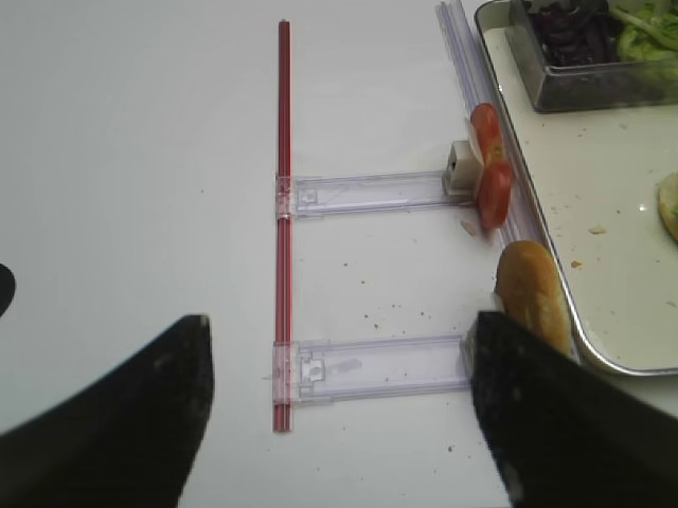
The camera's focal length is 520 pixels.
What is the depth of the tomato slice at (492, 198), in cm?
35.7
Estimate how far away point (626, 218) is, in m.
0.384
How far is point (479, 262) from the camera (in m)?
0.371
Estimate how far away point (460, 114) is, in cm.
45.1
